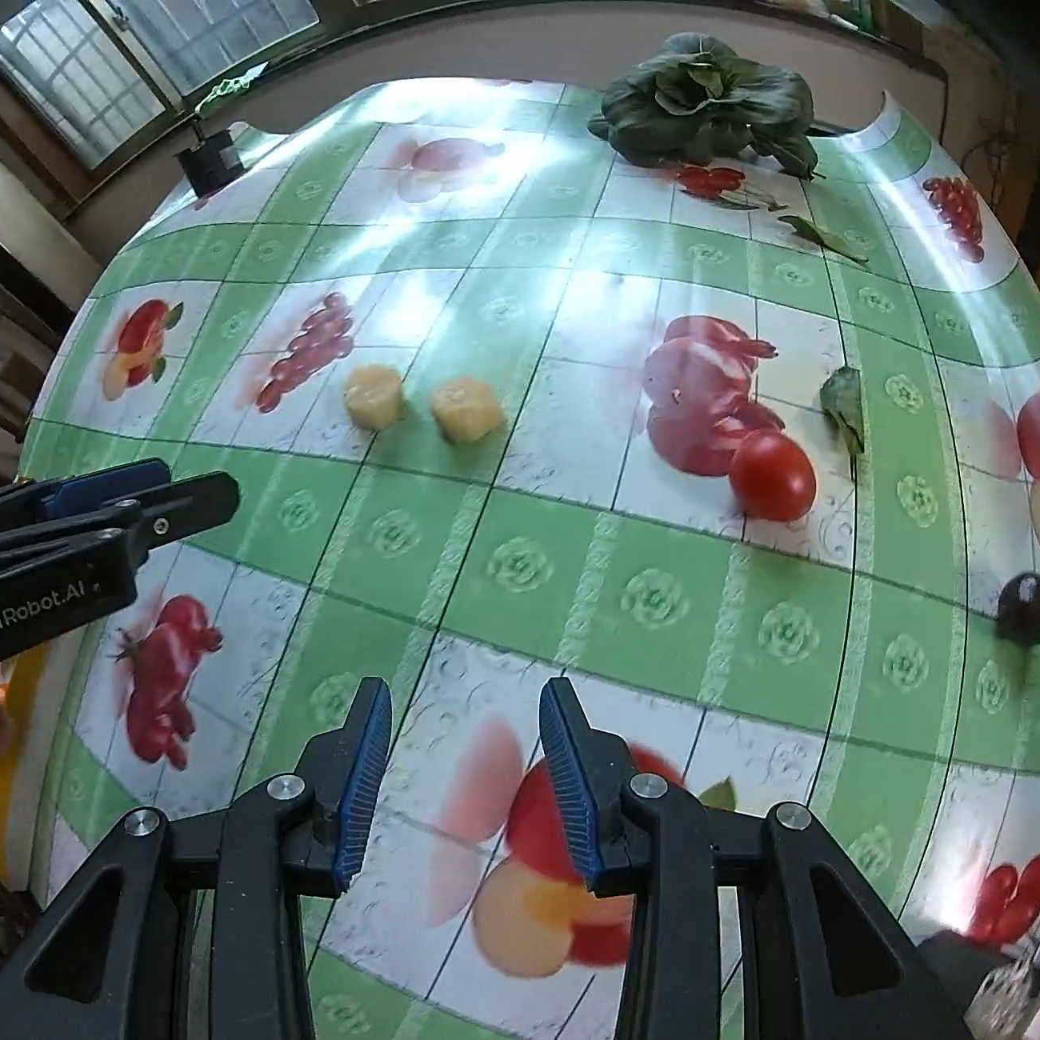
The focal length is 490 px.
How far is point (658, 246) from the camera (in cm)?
21.2
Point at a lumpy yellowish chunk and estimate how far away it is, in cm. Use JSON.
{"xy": [463, 406], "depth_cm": 18.4}
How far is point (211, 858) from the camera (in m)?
0.061
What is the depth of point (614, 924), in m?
0.124
